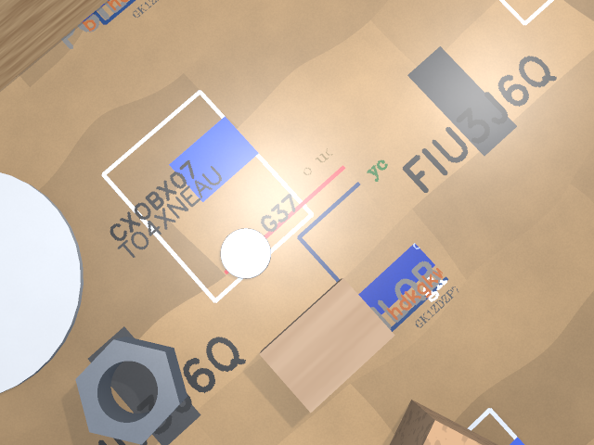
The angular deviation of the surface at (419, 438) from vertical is 0 degrees.
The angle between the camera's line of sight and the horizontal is 84 degrees.
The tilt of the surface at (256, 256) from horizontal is 0 degrees.
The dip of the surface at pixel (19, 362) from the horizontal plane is 0 degrees.
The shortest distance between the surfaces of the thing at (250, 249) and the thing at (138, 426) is 1.6 in.
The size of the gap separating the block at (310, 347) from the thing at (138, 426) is 1.4 in.
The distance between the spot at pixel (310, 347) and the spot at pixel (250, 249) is 2.1 in.
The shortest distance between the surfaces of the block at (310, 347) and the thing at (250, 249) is 1.0 in.
